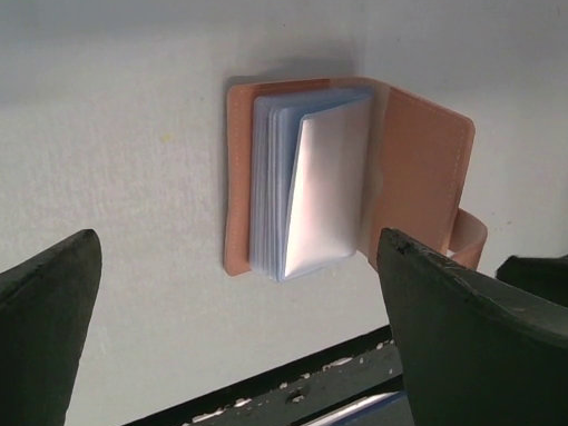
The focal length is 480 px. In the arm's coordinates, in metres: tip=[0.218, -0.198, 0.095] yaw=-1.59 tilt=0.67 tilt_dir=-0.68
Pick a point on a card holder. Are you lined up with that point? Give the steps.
Card holder: pixel (350, 150)
Where the gripper would land if it went straight down: (156, 159)
Gap right in the picture ≈ 0.093 m
Gap up in the picture ≈ -0.002 m
Picture right, in the arm's axes = (cos(yaw), sin(yaw)) = (cos(-1.59), sin(-1.59)) = (-0.019, -1.000)
Picture up, in the arm's axes = (-sin(yaw), cos(yaw)) = (1.000, -0.019)
Move = gap right × picture right + gap up × picture up = 0.093 × (-0.019, -1.000) + (-0.002) × (1.000, -0.019) = (-0.004, -0.093) m
New position = tip + move = (0.218, -0.198) + (-0.004, -0.093) = (0.214, -0.291) m
Length of the move = √((-0.004)² + (-0.093)²) = 0.093 m
Lined up (within 0.02 m)? 0.093 ≥ 0.02, so no
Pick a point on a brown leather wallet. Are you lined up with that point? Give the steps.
Brown leather wallet: pixel (422, 134)
Where the gripper would land if it went straight down: (156, 159)
Gap right in the picture ≈ 0.111 m
Gap up in the picture ≈ 0.011 m
Picture right, in the arm's axes = (cos(yaw), sin(yaw)) = (cos(-1.59), sin(-1.59)) = (-0.019, -1.000)
Picture up, in the arm's axes = (-sin(yaw), cos(yaw)) = (1.000, -0.019)
Move = gap right × picture right + gap up × picture up = 0.111 × (-0.019, -1.000) + 0.011 × (1.000, -0.019) = (0.009, -0.111) m
New position = tip + move = (0.218, -0.198) + (0.009, -0.111) = (0.227, -0.309) m
Length of the move = √(0.009² + (-0.111)²) = 0.111 m
Lined up (within 0.02 m)? 0.111 ≥ 0.02, so no
